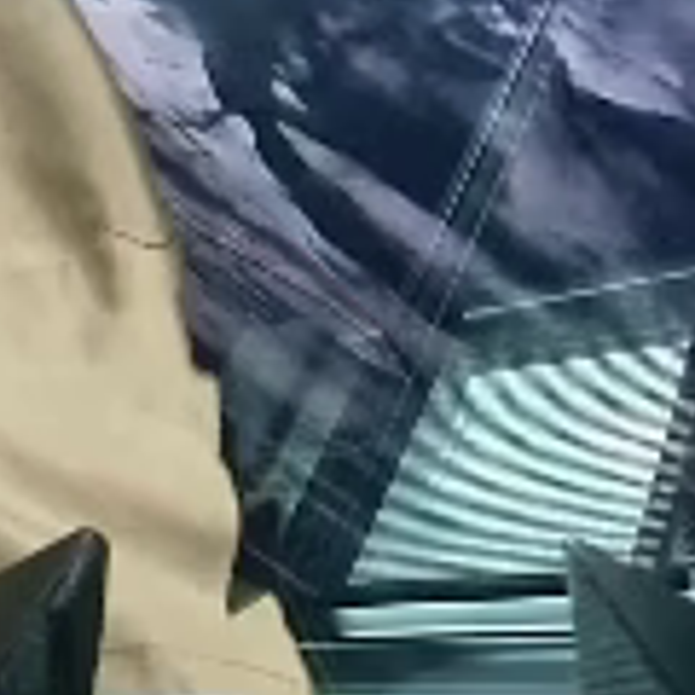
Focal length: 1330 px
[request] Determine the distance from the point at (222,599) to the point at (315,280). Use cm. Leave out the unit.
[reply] 14.2
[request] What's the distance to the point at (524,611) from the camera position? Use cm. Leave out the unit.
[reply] 36.1
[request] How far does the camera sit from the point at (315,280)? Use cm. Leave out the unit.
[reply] 30.1
